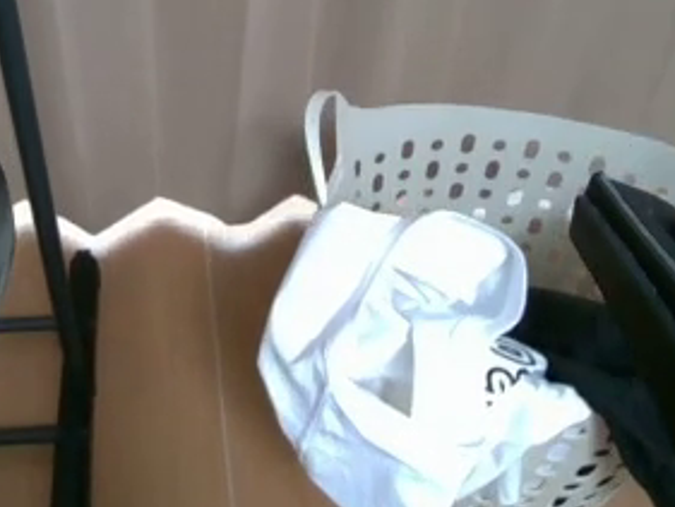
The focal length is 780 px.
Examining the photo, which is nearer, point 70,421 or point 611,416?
point 611,416

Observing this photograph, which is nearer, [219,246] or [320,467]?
[320,467]

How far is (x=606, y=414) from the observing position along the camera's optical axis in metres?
0.601

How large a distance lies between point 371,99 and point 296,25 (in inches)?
5.71

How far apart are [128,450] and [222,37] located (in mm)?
498

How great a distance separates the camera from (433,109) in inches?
33.64

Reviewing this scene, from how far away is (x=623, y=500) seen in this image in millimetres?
918

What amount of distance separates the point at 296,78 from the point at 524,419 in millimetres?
575

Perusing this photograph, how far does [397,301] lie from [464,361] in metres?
0.069

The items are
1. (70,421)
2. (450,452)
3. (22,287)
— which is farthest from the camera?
(22,287)

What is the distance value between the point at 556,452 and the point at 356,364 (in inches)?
7.82

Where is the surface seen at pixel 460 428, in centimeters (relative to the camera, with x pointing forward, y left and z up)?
(57.1, -8.4, -12.4)

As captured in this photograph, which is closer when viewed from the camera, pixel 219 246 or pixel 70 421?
pixel 70 421

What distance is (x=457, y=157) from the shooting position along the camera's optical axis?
2.957 feet

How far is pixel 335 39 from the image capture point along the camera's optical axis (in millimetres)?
975

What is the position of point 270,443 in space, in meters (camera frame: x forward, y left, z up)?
(0.909, 0.080, -0.220)

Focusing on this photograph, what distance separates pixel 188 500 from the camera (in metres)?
0.846

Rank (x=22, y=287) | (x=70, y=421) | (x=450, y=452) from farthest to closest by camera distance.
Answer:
(x=22, y=287)
(x=70, y=421)
(x=450, y=452)

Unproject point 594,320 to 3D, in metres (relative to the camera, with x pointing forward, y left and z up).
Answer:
(0.670, -0.207, -0.055)

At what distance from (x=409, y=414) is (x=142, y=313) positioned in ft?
1.767

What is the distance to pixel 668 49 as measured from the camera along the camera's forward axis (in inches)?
42.42

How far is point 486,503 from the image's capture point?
29.22 inches

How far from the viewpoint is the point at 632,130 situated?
1173 millimetres
